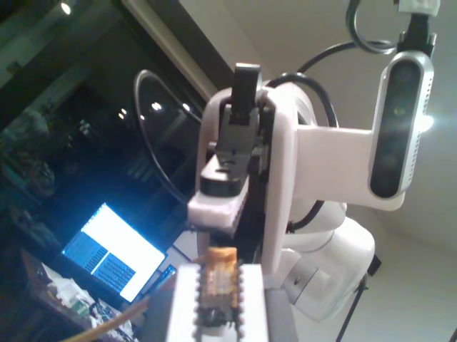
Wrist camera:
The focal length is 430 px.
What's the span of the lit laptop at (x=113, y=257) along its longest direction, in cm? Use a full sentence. The length of the lit laptop at (x=113, y=257) is about 39.4 cm.
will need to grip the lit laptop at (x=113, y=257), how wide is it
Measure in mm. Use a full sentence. Width-wise, the lit laptop at (x=113, y=257) comes in at 263 mm.
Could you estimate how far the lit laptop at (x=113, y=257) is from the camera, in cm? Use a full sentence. The camera is separated from the lit laptop at (x=113, y=257) by 199.4 cm.
